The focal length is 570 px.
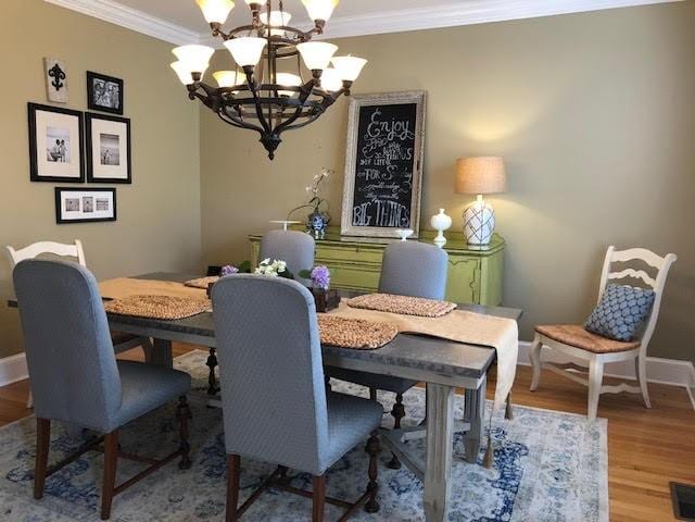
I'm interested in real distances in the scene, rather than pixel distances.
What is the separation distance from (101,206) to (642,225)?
3810 mm

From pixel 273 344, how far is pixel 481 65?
3064 mm

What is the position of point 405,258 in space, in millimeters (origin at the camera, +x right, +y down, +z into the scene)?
(312, -15, 3088)

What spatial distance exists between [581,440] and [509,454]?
1.41 ft

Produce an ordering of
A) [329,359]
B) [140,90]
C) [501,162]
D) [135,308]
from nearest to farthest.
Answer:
[329,359] → [135,308] → [501,162] → [140,90]

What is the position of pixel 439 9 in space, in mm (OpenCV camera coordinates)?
(655, -1795, 4105)

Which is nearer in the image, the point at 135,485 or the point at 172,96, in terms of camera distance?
the point at 135,485

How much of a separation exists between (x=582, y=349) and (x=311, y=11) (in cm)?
232

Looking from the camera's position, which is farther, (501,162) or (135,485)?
(501,162)

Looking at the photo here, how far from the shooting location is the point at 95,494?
2.40 m

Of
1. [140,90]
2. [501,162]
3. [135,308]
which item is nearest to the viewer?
[135,308]

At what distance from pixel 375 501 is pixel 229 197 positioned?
340 centimetres

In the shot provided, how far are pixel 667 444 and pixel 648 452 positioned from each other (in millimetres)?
184

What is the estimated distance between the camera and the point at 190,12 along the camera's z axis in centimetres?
430

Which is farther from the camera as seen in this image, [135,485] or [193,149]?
[193,149]

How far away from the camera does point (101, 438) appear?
2637 mm

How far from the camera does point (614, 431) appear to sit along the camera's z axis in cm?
309

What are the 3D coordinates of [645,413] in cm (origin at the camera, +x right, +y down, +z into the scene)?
(174, 89, 335)

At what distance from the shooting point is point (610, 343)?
3.33 meters

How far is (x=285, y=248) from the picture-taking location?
11.3ft

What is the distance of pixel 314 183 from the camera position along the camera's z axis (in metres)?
4.78

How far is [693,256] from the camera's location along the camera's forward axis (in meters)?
3.71

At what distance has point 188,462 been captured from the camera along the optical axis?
8.70 feet
